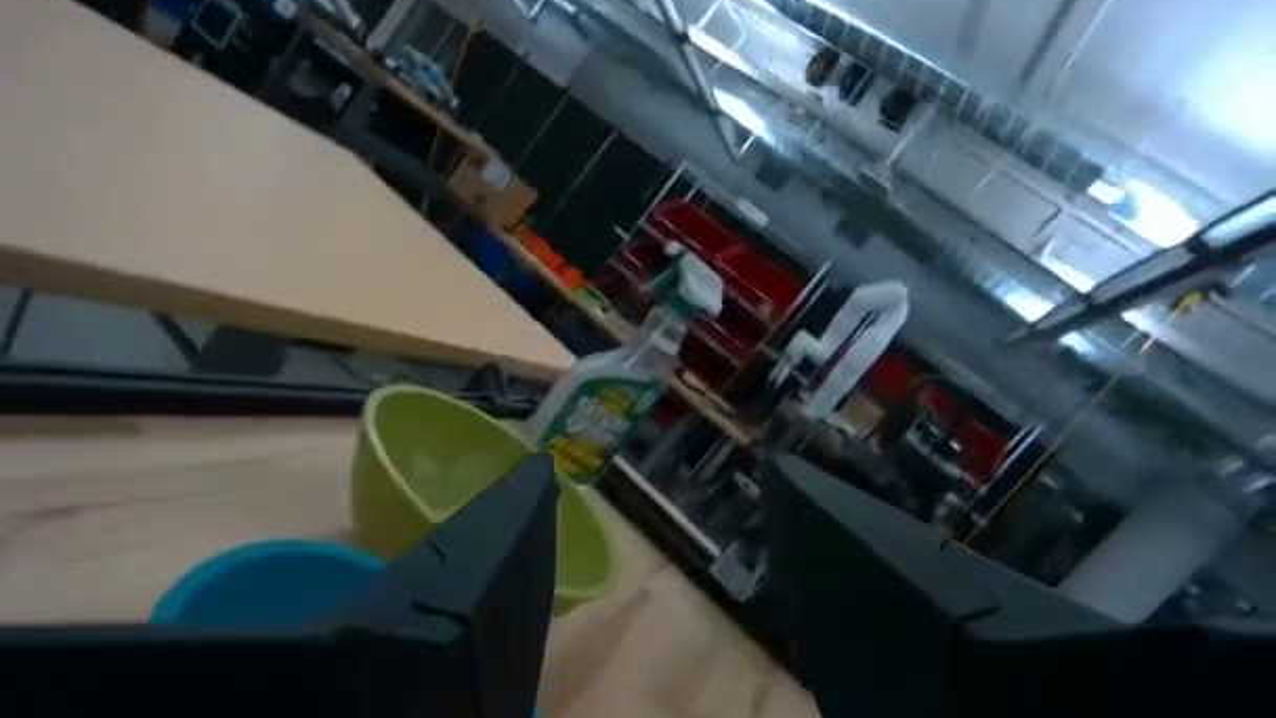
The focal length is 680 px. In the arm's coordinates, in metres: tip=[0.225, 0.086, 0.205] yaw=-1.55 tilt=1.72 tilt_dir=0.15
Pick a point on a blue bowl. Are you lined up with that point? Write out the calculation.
Blue bowl: pixel (269, 590)
Spot straight below the gripper: below the image
Error right in the image ≈ -0.055 m
Error up in the image ≈ 0.145 m
Image right, in the arm's axes = (cos(yaw), sin(yaw)) = (cos(-1.55), sin(-1.55)) = (0.021, -1.000)
Image up, in the arm's axes = (-sin(yaw), cos(yaw)) = (1.000, 0.021)
Move = error right × image right + error up × image up = -0.055 × (0.021, -1.000) + 0.145 × (1.000, 0.021) = (0.144, 0.058) m
Target = tip + move = (0.225, 0.086) + (0.144, 0.058) = (0.369, 0.144) m
Length of the move = √(0.144² + 0.058²) = 0.155 m
Lined up (within 0.02 m)? 0.155 ≥ 0.02, so no
